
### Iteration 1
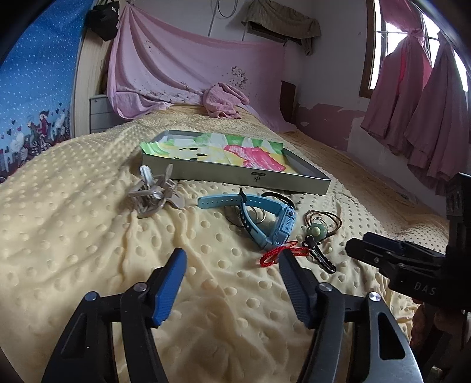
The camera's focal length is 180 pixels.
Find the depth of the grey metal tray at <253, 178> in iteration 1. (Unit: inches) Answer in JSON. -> {"answer_in": 11.0}
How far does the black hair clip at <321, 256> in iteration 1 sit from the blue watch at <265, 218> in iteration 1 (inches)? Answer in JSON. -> {"answer_in": 3.3}

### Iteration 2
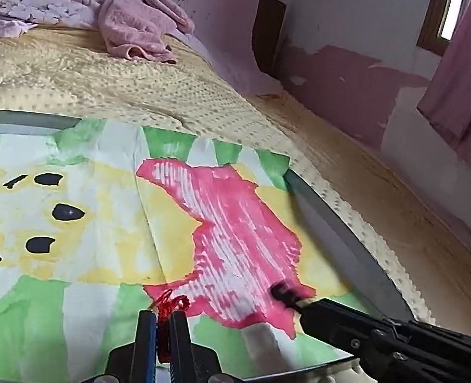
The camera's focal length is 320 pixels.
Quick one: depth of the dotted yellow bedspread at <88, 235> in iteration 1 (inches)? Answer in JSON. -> {"answer_in": 5.0}
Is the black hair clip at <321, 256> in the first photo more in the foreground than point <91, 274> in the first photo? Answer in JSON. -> {"answer": false}

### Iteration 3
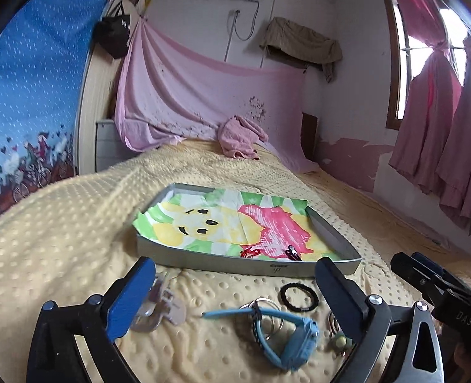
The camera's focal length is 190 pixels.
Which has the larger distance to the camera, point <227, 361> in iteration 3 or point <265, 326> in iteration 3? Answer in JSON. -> {"answer": "point <265, 326> in iteration 3"}
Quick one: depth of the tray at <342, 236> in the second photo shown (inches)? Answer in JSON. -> {"answer_in": 12.0}
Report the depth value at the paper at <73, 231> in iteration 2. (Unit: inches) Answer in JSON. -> {"answer_in": 7.2}
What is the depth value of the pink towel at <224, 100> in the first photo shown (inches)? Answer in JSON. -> {"answer_in": 44.2}
